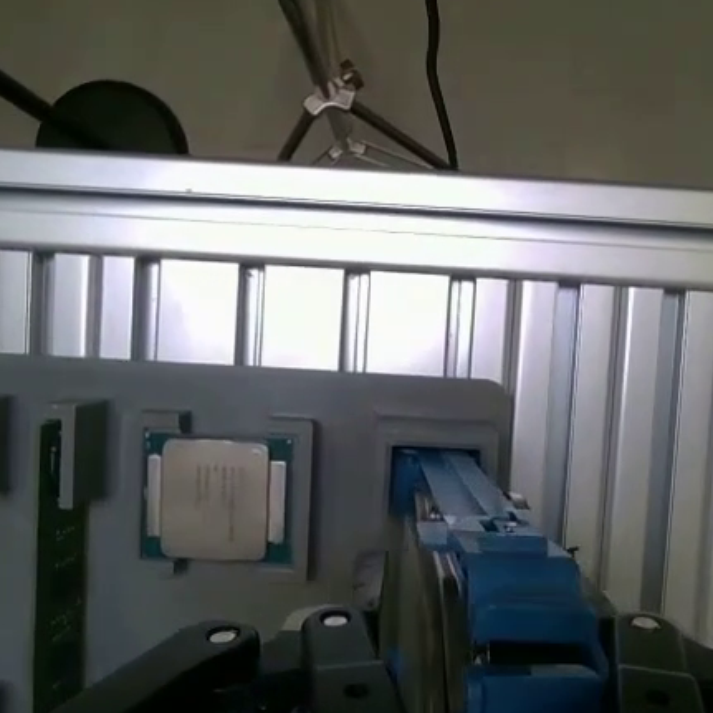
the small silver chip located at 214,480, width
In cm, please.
4 cm.
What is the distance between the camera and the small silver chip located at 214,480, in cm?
23 cm.
